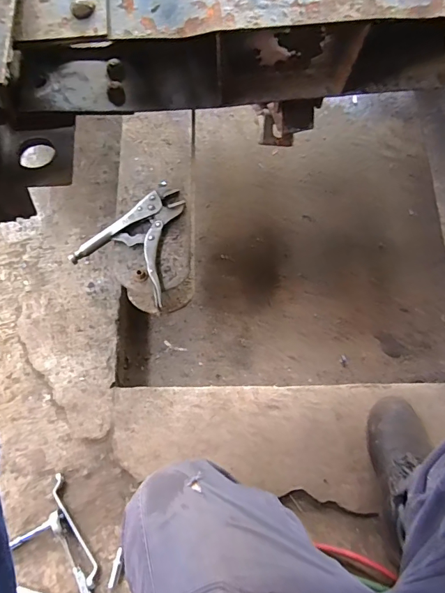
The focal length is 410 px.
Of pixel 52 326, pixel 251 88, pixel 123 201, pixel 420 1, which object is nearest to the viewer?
pixel 420 1

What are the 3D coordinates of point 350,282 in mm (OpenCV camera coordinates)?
(337, -36, 1071)

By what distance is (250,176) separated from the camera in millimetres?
1163

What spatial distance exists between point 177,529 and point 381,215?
0.963m

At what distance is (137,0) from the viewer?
0.259 meters

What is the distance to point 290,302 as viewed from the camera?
3.475 feet

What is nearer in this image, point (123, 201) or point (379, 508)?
point (123, 201)

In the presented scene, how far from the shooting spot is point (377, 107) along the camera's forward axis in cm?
124.0

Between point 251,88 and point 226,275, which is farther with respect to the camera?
point 226,275

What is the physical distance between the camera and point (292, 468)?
83.0cm

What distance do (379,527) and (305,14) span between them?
87.9 cm

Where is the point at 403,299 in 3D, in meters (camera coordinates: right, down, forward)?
(0.472, 0.008, 1.060)

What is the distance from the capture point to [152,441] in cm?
83.1

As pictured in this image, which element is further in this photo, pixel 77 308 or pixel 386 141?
pixel 386 141

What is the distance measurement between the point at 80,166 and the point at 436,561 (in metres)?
1.051

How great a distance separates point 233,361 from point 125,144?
0.552 m

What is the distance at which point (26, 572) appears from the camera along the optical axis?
2.573 feet

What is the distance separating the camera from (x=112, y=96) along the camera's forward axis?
32.7 centimetres

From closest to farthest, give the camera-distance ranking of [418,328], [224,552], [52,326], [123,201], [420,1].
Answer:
[420,1] < [224,552] < [123,201] < [52,326] < [418,328]

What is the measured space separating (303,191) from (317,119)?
273 mm

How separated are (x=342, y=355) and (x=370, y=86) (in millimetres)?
788

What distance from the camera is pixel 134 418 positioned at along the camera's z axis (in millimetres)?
850

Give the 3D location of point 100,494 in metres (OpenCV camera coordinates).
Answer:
(-0.243, 0.396, 0.819)
